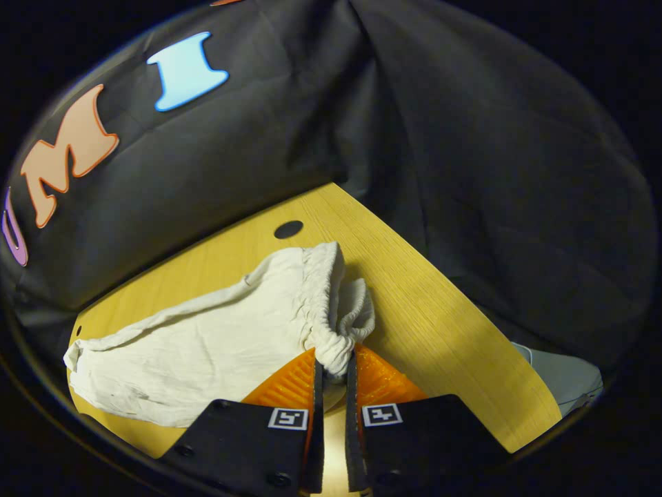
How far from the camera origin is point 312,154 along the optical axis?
0.42 m

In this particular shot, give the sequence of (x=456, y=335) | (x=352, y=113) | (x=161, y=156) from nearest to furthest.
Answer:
(x=456, y=335) < (x=161, y=156) < (x=352, y=113)

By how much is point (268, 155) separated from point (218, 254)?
9.38 inches

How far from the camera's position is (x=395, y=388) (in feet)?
0.25

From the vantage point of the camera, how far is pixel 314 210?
1.310 feet

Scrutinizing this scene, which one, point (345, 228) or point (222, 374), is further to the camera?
point (345, 228)

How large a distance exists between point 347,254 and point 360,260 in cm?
2.2

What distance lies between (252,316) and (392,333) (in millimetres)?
139

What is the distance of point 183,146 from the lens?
0.29m

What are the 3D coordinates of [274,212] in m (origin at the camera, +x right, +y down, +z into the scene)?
(-0.116, -0.085, 0.441)

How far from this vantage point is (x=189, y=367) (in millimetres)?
169

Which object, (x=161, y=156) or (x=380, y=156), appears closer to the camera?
(x=161, y=156)

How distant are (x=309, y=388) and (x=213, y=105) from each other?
1.433ft

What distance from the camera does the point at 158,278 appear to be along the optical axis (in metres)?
0.39

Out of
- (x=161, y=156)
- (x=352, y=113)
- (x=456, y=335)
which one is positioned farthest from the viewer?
(x=352, y=113)

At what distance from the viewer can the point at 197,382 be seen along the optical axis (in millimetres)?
154

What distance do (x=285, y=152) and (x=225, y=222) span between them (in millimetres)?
216

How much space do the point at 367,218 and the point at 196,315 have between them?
285mm

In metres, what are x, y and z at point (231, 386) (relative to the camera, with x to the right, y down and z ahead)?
(-0.090, 0.140, 0.147)

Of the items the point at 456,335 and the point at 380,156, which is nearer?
the point at 456,335

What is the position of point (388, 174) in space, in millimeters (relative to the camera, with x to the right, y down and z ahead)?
(144, -211, 511)

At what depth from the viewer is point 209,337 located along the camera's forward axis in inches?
7.77

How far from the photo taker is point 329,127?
1.312 feet
